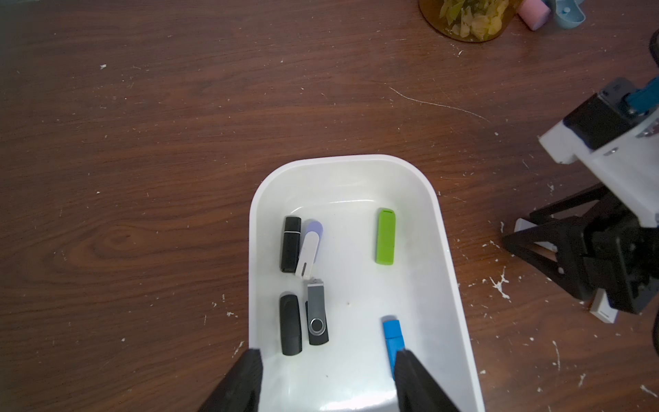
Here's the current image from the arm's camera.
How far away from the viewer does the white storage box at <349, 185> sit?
0.254 m.
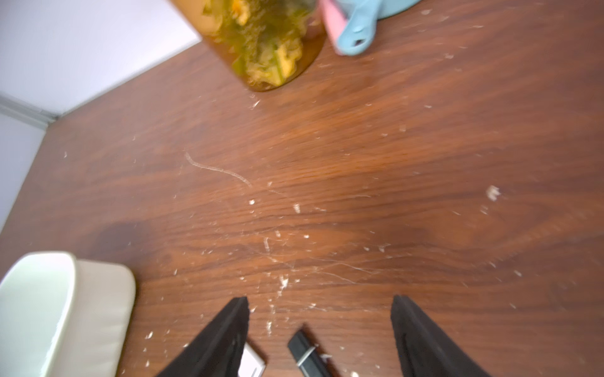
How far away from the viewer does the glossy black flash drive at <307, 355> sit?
0.170 m.
